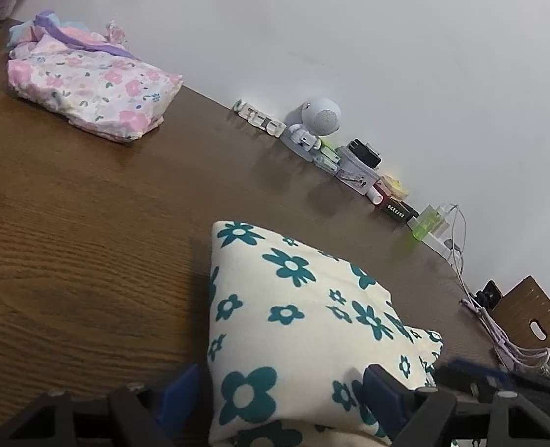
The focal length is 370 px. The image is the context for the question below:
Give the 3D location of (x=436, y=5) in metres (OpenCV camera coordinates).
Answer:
(0.356, -0.519, 0.670)

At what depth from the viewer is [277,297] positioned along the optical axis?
0.529 ft

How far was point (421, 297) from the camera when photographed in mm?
512

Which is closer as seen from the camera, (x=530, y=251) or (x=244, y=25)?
(x=244, y=25)

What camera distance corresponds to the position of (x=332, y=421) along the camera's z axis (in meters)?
0.122

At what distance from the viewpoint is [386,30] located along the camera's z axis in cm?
69.1

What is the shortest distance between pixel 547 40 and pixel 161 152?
1126 mm

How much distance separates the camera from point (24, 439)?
5.5 centimetres

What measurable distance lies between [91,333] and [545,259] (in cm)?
165.0

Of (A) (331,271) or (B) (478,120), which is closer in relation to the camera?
(A) (331,271)

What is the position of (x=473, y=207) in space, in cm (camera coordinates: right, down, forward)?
(65.5, -7.6, 109.0)

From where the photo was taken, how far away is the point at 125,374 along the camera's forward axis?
136mm

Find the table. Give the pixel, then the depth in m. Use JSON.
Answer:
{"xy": [38, 249], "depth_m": 0.157}

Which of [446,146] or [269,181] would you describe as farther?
[446,146]

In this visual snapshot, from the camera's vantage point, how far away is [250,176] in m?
0.446

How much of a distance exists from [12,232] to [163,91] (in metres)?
0.214

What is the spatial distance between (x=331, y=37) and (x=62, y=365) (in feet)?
2.420

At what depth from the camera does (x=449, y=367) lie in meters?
0.217
